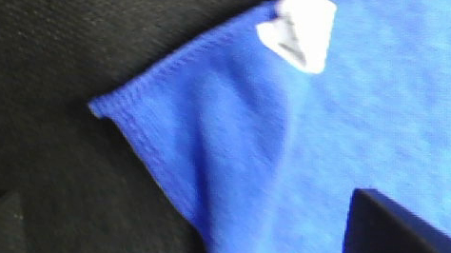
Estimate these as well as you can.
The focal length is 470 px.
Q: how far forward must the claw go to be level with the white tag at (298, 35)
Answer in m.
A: About 0.05 m
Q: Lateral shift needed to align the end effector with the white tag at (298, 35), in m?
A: Right 0.04 m
